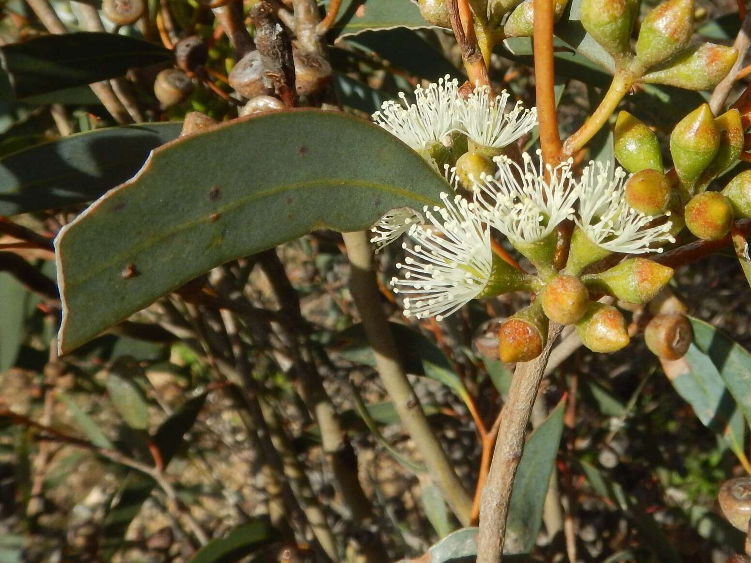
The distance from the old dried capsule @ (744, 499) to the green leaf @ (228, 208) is 11.7 centimeters.
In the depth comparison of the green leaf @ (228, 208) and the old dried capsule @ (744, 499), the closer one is the green leaf.
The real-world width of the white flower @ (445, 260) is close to 2.0 centimeters.
